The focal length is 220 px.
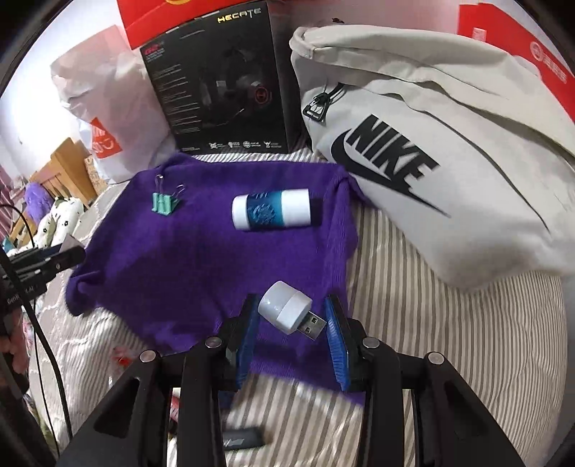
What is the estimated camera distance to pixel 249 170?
25.2cm

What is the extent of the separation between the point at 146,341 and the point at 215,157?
0.975 ft

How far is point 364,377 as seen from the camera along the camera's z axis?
0.06 m

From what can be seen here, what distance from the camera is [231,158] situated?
32.7cm

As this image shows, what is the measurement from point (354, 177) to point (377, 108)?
0.08 metres

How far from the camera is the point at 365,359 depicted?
69 mm

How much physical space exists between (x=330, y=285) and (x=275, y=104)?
23.7cm

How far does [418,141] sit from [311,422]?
0.23 metres

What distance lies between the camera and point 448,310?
6.44 inches

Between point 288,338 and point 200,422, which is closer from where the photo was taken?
point 200,422

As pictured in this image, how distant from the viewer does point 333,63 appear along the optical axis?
15.9 centimetres

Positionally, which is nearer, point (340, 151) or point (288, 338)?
point (288, 338)

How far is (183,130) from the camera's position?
1.008ft

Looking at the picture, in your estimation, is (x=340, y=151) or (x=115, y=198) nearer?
(x=340, y=151)

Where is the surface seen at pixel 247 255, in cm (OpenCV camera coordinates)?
(-4.4, 1.1, 21.6)

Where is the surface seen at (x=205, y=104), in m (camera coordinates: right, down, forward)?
(-0.129, -0.206, 0.261)

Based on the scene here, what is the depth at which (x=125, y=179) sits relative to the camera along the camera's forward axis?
344mm

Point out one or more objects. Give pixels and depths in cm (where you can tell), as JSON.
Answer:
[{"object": "black stick", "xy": [243, 437]}, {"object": "blue-and-white bottle", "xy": [271, 208], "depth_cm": 20.5}, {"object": "teal binder clip", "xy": [165, 203], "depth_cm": 25.9}, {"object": "white USB light", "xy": [289, 309], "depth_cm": 10.5}]
